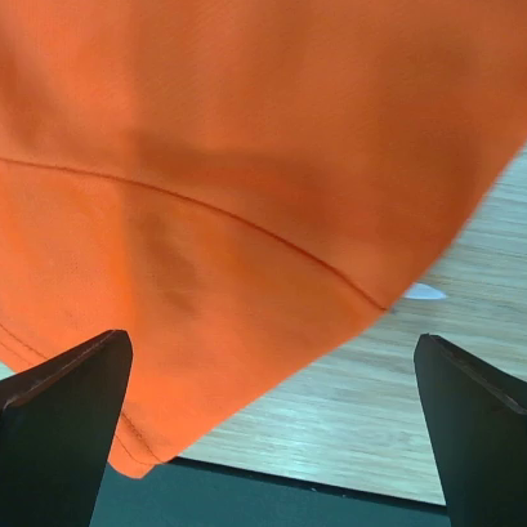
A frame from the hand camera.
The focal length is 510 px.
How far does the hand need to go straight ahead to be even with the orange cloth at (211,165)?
about 5.1 cm
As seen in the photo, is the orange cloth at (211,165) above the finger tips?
yes
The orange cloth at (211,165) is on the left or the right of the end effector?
left
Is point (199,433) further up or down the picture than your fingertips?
down
